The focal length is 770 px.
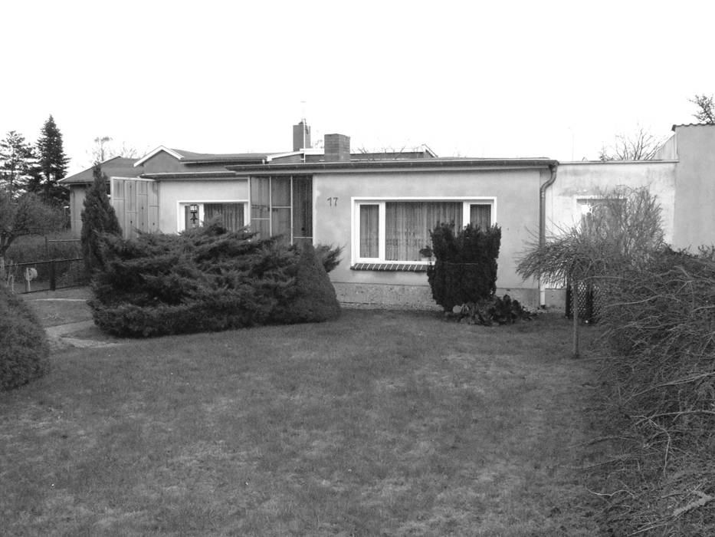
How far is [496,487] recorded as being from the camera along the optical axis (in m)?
5.91

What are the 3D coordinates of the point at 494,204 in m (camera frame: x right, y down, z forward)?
(2.85, -1.33, 15.97)

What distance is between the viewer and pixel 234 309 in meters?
13.1

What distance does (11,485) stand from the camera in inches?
233

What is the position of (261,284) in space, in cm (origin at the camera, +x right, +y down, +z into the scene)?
(-167, 29, 1338)

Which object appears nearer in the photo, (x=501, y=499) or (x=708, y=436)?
(x=708, y=436)

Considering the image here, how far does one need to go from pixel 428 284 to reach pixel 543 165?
3422 mm

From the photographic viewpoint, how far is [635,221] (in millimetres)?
12477

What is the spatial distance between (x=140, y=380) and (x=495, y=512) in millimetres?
5286

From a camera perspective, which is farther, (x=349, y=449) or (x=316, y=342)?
(x=316, y=342)

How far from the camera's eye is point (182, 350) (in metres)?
11.2

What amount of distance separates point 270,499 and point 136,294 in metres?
7.97

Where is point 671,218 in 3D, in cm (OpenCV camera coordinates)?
(619, -99, 1511)

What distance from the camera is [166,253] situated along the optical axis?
13.2 m

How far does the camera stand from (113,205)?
2234cm

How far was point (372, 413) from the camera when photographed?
26.1 feet

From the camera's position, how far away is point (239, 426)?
746 centimetres

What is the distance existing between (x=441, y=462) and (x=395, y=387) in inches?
106

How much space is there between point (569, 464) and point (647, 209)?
7.80 metres

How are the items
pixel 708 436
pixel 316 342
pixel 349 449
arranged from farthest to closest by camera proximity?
pixel 316 342
pixel 349 449
pixel 708 436

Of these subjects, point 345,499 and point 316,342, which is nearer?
point 345,499

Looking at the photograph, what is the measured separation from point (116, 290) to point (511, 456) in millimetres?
8515

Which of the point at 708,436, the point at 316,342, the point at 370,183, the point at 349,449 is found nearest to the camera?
the point at 708,436
